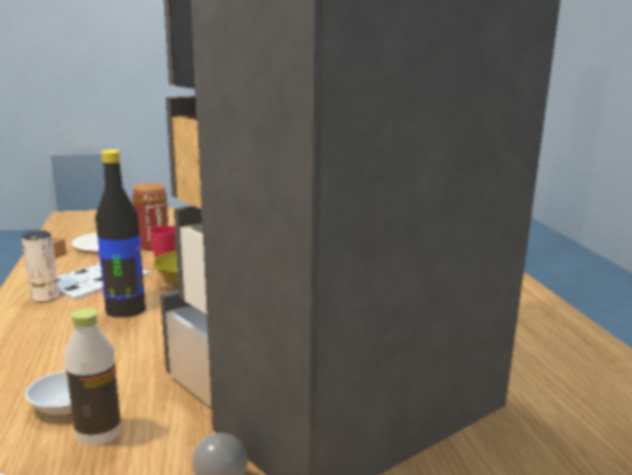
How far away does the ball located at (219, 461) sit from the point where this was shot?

Approx. 0.726 m

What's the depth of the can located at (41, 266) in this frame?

Approx. 1.261 m

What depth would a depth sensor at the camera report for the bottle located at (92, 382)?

Approx. 0.813 m

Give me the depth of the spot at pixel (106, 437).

Approx. 0.842 m

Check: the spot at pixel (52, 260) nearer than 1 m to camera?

No

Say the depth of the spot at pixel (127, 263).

Approx. 1.195 m

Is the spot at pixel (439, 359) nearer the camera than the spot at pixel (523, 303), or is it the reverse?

The spot at pixel (439, 359)

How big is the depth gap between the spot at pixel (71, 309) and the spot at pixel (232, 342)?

Approx. 0.467 m

